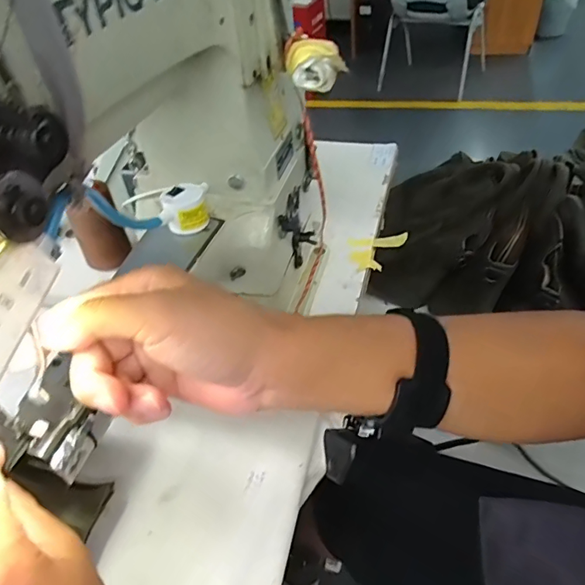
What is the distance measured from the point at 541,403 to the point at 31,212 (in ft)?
0.99

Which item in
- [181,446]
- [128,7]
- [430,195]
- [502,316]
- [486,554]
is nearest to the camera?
[128,7]

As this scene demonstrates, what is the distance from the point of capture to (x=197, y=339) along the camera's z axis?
0.740ft

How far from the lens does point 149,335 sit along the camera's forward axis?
220 millimetres

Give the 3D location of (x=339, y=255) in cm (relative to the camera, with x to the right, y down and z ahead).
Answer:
(6.3, -5.0, 62.4)

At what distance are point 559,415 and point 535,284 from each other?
0.42 meters

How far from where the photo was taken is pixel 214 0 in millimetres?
313

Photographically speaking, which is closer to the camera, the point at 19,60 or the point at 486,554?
the point at 19,60

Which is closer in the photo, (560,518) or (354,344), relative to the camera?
(354,344)

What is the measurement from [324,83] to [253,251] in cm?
16.4

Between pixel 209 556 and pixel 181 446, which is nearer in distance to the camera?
pixel 209 556

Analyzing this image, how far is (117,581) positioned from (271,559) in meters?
0.11

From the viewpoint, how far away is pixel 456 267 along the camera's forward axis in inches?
26.74

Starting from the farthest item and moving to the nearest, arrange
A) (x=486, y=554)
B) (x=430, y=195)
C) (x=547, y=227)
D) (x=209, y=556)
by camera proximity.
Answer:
(x=430, y=195) → (x=547, y=227) → (x=486, y=554) → (x=209, y=556)

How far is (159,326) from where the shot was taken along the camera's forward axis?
0.22 metres

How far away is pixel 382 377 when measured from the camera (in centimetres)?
26.8

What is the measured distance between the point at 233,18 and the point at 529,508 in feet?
1.63

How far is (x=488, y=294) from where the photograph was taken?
674 mm

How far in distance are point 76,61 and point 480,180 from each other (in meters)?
0.69

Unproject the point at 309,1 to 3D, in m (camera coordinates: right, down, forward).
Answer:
(0.090, -1.511, 2.432)

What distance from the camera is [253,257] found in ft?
1.48

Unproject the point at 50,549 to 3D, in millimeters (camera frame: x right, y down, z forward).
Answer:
(-118, 125, 228)

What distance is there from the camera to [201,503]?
1.221 feet
